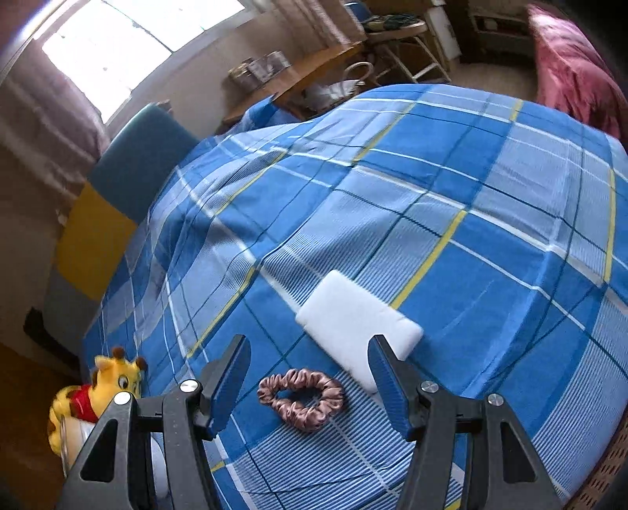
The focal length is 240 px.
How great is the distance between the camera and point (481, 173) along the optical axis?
17.9 centimetres

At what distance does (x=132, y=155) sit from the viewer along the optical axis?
0.602 metres

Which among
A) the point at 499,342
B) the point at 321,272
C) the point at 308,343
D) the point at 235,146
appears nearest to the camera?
the point at 499,342

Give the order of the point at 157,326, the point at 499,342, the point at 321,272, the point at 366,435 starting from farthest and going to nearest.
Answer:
the point at 157,326
the point at 321,272
the point at 366,435
the point at 499,342

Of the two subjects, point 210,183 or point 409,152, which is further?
point 210,183

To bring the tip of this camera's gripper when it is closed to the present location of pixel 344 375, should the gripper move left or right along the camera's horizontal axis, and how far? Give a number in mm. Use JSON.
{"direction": "right", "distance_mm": 27}

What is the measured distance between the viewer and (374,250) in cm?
21.4

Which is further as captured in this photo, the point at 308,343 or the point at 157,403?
the point at 308,343

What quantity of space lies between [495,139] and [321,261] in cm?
25.4

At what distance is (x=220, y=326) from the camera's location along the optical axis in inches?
11.15

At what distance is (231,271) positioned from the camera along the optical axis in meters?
0.313

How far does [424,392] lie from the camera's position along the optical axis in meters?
0.070

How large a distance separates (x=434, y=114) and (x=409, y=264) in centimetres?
23.9

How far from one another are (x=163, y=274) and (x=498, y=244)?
548 millimetres

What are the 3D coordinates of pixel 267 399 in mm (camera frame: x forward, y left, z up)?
(184, 35, -107)

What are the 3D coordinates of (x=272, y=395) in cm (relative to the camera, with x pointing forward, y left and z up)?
(18.5, 3.0, -10.3)

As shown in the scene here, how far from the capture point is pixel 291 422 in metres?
0.164

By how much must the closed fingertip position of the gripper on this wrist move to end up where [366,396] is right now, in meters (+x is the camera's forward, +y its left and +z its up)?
(0.030, -0.042, -0.055)

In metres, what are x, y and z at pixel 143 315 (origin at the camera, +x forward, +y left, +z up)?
(0.469, 0.393, -0.099)

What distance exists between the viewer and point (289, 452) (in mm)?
167

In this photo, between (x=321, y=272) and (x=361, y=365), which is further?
(x=321, y=272)

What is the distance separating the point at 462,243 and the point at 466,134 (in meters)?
0.160

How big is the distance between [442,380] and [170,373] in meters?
0.356

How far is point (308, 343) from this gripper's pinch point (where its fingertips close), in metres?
0.084

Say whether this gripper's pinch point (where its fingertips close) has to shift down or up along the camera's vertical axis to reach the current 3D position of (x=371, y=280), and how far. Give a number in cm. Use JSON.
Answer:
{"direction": "up", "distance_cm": 3.1}

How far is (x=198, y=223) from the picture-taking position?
0.389 m

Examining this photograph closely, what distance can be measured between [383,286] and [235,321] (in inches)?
6.83
